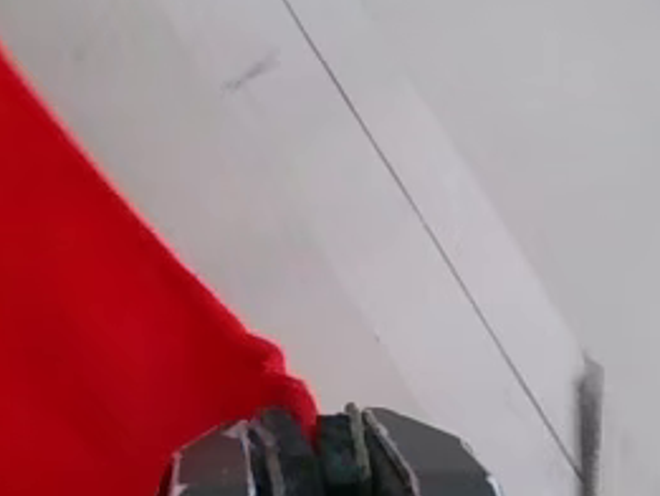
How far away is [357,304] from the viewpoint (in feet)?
0.622

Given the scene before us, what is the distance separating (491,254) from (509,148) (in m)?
0.030

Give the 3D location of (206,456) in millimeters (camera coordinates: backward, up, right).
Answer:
(-80, -17, -10)

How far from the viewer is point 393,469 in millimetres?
80

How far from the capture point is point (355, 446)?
0.088m

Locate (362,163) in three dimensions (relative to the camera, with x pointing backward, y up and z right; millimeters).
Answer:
(-205, 17, 6)

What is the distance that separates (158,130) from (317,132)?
0.037 meters

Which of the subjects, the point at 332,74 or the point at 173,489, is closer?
the point at 173,489

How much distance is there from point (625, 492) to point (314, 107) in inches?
4.10

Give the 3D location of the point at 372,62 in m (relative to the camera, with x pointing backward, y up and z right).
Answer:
(-0.219, 0.040, 0.009)

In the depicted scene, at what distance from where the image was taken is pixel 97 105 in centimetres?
17.0

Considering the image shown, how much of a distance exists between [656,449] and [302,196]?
0.101m

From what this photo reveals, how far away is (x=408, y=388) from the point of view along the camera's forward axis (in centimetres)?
18.9

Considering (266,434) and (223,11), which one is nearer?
(266,434)

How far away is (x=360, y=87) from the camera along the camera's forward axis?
0.214 meters

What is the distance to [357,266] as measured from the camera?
0.193 meters

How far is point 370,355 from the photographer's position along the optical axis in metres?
0.186

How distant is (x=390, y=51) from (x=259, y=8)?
0.034 metres

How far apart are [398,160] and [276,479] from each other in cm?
13.9

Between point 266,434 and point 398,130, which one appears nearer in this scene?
point 266,434

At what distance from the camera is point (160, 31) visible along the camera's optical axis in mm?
186
